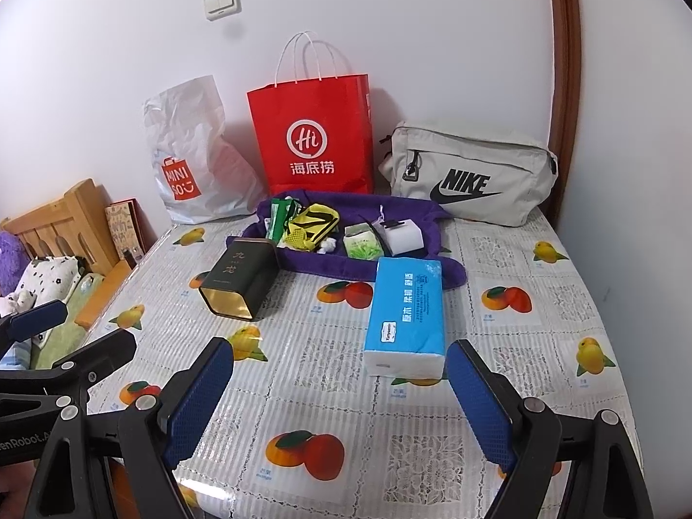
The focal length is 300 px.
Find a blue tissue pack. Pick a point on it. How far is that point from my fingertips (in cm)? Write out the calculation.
Where the fingertips would meet: pixel (342, 343), depth: about 12.9 cm
Blue tissue pack: pixel (405, 334), depth: about 30.8 cm
Ahead = object depth - fingertip depth = 30.8 - 12.9 = 17.9 cm
Right of the fingertips: about 6.9 cm
Down from the fingertips: about 4.2 cm
Straight-line distance = sqrt(ahead^2 + right^2 + down^2) = sqrt(17.9^2 + 6.9^2 + 4.2^2) = 19.6 cm
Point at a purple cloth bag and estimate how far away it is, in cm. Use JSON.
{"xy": [353, 208], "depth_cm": 61.7}
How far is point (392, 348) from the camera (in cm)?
29.9
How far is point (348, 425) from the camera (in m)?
0.288
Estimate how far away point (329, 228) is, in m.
0.527
